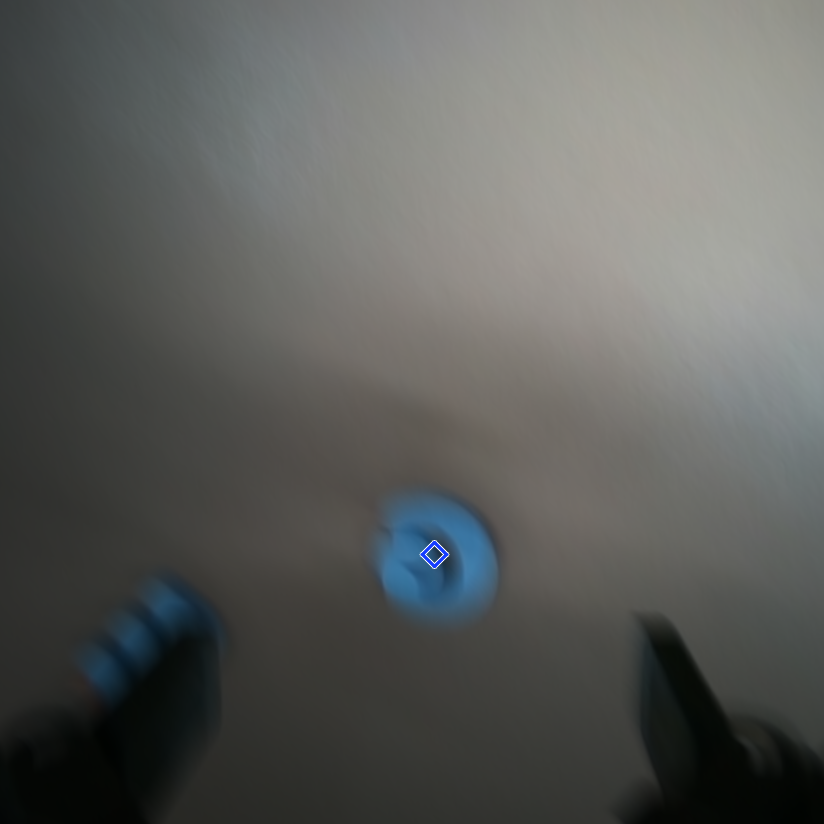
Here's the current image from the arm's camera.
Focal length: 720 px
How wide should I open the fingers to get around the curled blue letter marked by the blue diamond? 0.033 metres
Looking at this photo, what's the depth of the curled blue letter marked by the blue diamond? 0.205 metres
